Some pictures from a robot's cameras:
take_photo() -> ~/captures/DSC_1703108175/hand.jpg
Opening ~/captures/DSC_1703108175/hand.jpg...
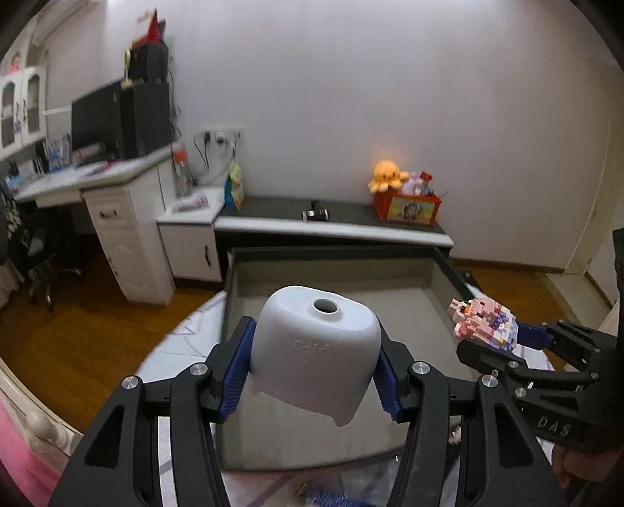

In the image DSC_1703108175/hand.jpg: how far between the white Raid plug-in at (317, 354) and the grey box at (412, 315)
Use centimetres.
25.4 cm
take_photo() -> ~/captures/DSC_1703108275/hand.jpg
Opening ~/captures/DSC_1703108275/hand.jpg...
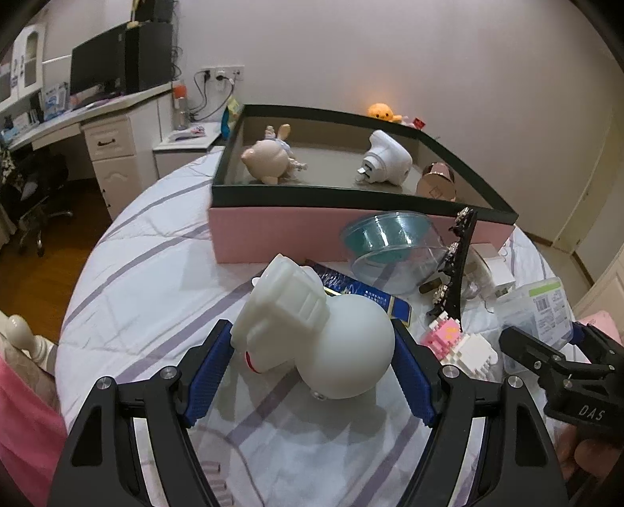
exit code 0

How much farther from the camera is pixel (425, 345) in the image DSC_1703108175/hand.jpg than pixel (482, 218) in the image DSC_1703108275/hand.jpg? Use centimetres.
7.5 cm
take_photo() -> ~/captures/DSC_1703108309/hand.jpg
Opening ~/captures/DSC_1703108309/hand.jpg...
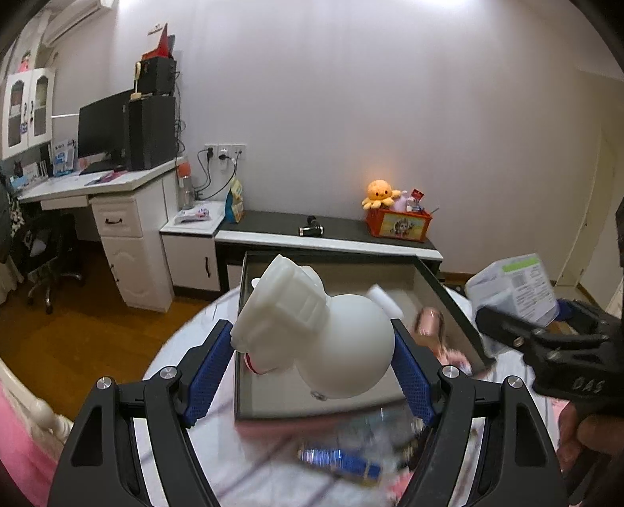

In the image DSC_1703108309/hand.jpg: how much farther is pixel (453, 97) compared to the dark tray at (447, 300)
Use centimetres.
76.8 cm
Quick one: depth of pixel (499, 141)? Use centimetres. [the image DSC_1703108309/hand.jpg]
118.0 cm
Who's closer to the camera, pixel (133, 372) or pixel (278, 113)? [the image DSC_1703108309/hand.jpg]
pixel (133, 372)
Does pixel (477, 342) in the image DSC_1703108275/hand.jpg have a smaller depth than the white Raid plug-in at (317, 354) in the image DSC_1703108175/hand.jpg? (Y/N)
N
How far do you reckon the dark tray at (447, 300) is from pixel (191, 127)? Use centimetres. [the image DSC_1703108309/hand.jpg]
143.9 cm
